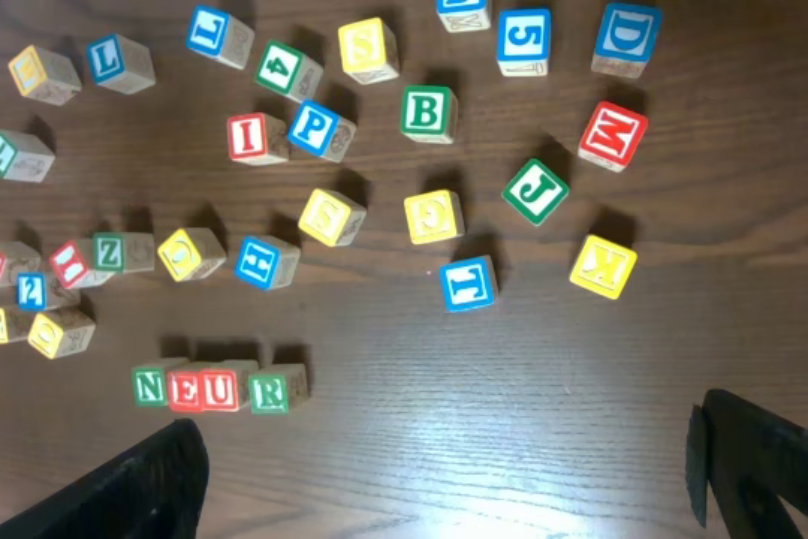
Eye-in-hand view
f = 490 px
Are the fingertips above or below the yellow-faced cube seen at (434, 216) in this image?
In the image, the fingertips are below the yellow-faced cube seen at (434, 216).
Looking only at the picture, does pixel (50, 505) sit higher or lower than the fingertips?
In the picture, pixel (50, 505) appears lower than the fingertips.
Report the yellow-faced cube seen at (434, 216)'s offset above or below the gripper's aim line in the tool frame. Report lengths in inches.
Move 1.1 in down.
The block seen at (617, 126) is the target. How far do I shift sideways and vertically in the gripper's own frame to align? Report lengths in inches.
It's 4.0 in right and 1.2 in up.
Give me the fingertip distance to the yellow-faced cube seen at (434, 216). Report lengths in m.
Close to 0.223 m.
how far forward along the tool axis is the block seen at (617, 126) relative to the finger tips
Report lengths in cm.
About 21.4 cm along the axis.
